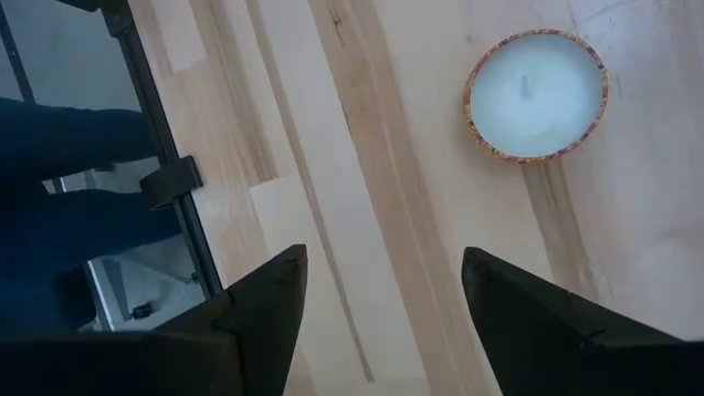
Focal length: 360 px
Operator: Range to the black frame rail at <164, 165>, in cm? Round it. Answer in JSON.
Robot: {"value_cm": 29}
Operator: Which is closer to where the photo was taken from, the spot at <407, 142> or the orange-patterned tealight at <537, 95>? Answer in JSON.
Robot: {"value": "orange-patterned tealight at <537, 95>"}
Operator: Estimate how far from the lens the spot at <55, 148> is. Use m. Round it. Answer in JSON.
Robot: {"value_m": 0.63}
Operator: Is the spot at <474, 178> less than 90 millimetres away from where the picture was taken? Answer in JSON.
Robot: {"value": false}
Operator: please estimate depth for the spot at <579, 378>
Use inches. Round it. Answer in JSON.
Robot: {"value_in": 2}
